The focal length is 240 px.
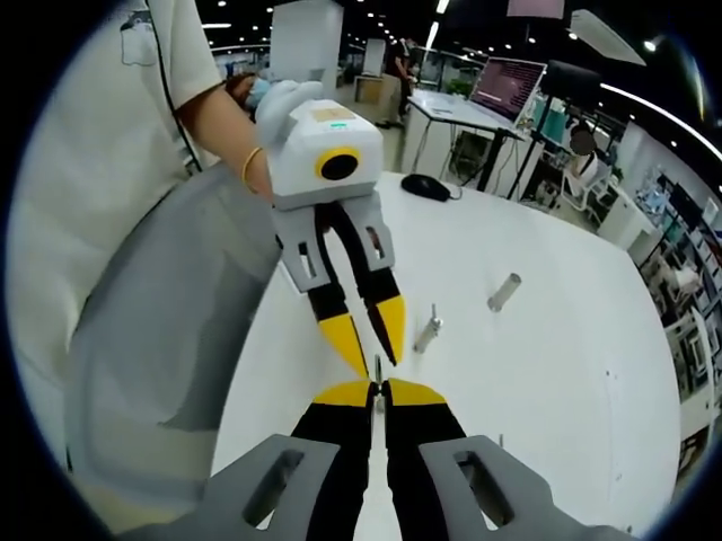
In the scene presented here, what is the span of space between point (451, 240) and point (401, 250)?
0.103 m

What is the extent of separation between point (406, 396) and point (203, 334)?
0.871 ft

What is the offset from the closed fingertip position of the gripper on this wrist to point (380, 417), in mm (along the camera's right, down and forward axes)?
(4, 83, 87)

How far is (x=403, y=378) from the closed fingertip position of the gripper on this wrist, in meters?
0.132

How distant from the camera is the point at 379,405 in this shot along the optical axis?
22.1 centimetres

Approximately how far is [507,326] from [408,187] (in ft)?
1.121

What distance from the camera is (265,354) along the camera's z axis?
9.49 inches

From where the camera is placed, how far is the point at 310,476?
0.137ft

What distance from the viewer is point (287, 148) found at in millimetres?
110

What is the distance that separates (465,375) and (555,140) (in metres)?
1.864

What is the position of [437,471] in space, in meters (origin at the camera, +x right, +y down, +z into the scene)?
(0.016, 0.049, 0.043)

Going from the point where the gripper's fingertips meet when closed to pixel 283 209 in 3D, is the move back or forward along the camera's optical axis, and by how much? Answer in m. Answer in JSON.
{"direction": "forward", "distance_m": 0.025}

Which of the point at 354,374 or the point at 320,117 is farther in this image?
the point at 354,374

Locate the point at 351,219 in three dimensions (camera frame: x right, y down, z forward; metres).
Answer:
(-0.015, -0.040, 0.169)

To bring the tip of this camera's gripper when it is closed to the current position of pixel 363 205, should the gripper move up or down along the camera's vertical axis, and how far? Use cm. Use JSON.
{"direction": "up", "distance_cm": 11.4}

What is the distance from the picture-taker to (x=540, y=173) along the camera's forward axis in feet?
5.437

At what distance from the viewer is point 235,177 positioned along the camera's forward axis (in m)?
0.265

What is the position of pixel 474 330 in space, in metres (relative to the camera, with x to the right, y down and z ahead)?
(0.134, 0.074, 0.291)

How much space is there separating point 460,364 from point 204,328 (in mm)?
316

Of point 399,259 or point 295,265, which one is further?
point 399,259

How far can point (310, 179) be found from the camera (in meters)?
0.131

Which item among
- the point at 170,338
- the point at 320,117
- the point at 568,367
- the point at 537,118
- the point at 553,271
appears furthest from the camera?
the point at 537,118

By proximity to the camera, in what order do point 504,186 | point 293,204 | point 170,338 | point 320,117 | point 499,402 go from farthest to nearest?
point 504,186
point 499,402
point 170,338
point 293,204
point 320,117

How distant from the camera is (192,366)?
21.3 cm

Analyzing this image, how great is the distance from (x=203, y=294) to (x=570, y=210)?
150.30 inches

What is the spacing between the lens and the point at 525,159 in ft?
4.767

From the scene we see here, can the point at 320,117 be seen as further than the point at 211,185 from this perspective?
No
